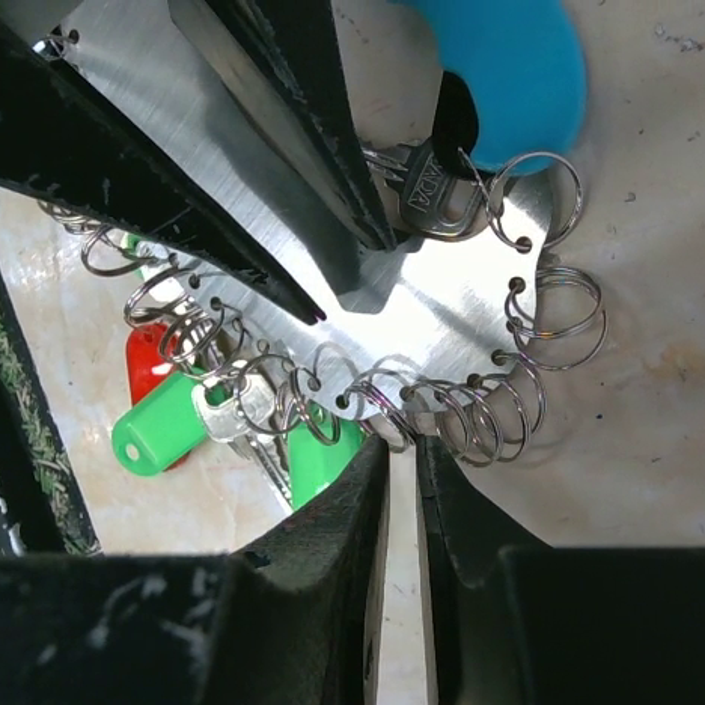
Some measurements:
**With only leftward moves allowed in the camera's view, which of the silver key at [412, 172] or the green tag at [160, 428] should be moved to close the gap between them?**
the silver key

**If the green tag at [160, 428] were dragged vertically to the bottom of the photo, would the bottom-right quarter contain it?**
no

